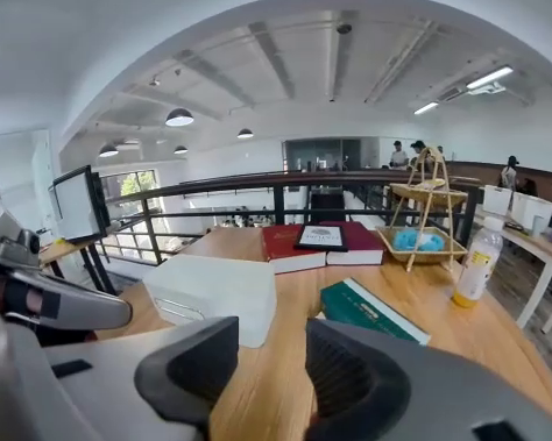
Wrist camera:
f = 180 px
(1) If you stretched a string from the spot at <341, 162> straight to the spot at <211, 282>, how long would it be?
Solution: 6.230m
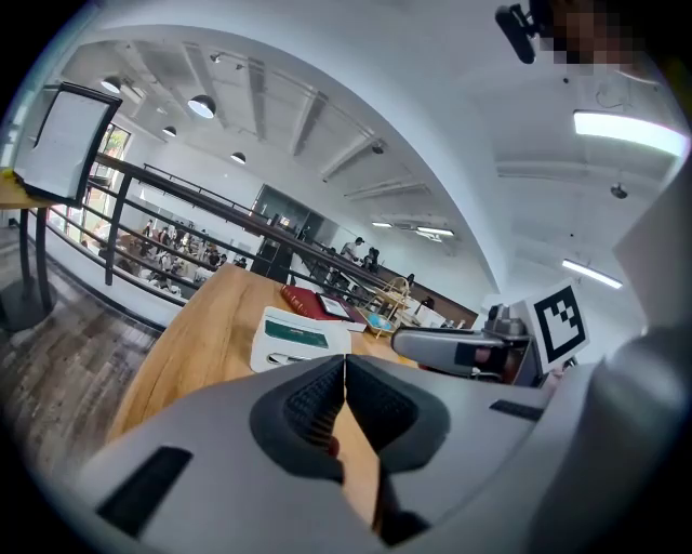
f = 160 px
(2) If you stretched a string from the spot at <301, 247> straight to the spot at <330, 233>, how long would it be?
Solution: 4.953m
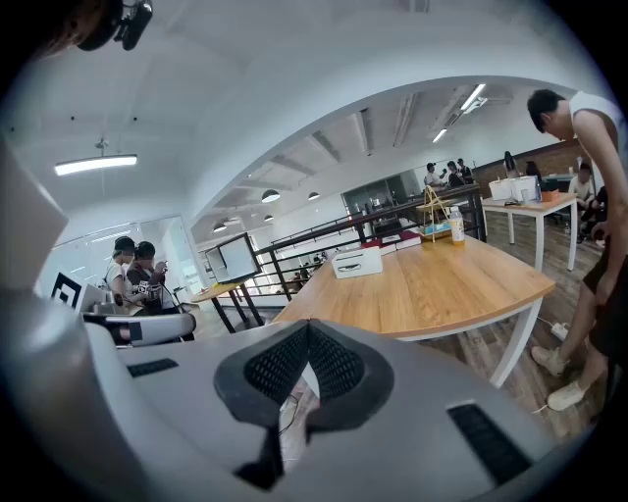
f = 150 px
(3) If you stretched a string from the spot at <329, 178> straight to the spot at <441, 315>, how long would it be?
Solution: 6.626m
